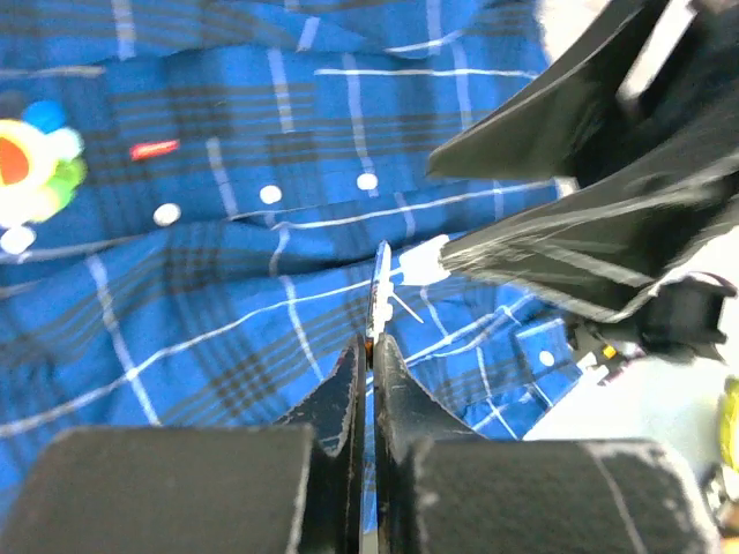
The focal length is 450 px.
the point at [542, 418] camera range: 52.0 cm
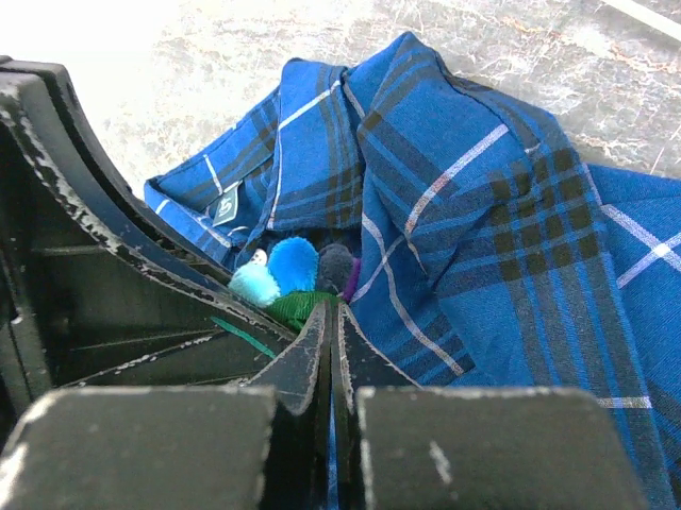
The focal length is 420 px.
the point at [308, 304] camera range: 14.5 cm
